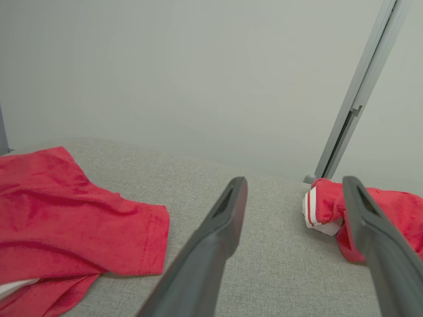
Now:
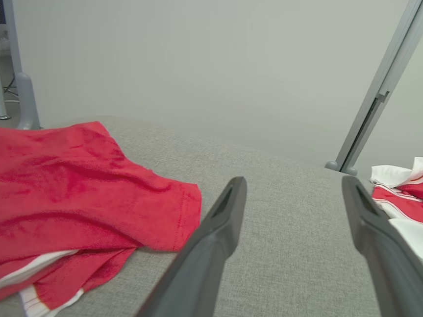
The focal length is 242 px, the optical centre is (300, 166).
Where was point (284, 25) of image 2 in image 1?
[258, 44]
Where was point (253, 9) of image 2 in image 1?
[227, 29]
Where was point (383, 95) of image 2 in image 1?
[356, 109]
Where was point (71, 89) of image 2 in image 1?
[42, 109]
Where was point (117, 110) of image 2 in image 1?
[90, 130]
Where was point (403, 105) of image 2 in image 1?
[376, 118]
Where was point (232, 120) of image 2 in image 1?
[209, 136]
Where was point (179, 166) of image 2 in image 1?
[149, 187]
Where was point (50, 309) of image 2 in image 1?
out of view
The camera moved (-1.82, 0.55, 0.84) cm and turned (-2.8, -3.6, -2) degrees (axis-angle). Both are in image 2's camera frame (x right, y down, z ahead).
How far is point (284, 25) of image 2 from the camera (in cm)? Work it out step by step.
Same point in image 1: (258, 44)
Lens distortion: small
With the camera's turn undone = (258, 44) rotated by (2.8, 3.6, 2) degrees = (277, 29)
Shift in x = 277 - 284 = -7 px, too small to triangulate
Depth ~ 60.2 cm
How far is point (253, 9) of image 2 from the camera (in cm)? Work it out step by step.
Same point in image 1: (227, 29)
Lens distortion: small
With the camera's turn undone = (227, 29) rotated by (2.8, 3.6, 2) degrees = (246, 13)
Shift in x = 246 - 253 = -7 px, too small to triangulate
Depth ~ 58.0 cm
